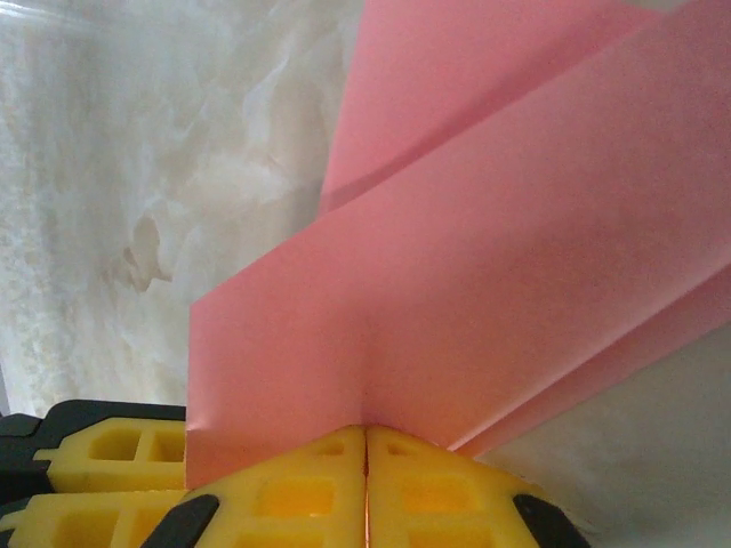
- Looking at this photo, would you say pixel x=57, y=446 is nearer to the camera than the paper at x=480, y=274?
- nope
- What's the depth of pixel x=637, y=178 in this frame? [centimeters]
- Its depth is about 5.6 centimeters.
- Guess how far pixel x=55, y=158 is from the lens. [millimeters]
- Depth: 244 millimeters.
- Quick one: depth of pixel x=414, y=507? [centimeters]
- Roughly 7.1 centimeters.
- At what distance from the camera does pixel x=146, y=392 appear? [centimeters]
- Around 20.0 centimeters.
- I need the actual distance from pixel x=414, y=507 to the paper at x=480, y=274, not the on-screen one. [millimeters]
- I'd say 39 millimeters.
